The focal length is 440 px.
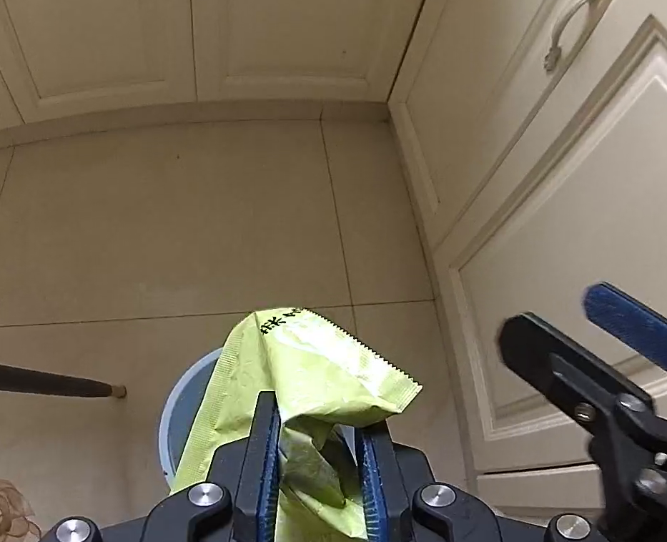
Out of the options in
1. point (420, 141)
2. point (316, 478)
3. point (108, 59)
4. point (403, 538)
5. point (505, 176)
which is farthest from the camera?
point (420, 141)

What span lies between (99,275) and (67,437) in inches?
12.14

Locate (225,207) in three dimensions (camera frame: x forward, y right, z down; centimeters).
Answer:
(87.8, -21.5, -12.9)

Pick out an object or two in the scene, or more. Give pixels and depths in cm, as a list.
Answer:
- green wrapper (307,405): 10.7 cm

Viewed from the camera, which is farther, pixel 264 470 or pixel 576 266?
pixel 576 266

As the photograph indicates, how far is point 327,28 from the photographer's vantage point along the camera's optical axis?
0.760m

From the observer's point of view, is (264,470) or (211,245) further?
(211,245)

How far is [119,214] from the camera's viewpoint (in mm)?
829

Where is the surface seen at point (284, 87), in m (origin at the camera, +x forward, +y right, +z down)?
(0.890, -0.099, -0.388)

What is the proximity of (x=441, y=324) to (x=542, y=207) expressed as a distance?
0.380 meters

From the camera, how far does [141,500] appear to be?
2.023ft

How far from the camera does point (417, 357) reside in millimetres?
813

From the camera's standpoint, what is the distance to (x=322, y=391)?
0.110 meters

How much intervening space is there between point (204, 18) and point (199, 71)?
0.439 ft

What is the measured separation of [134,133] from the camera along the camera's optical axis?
0.918 m

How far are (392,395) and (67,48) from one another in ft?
2.886

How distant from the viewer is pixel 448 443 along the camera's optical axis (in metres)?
0.752

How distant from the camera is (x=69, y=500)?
58.7cm
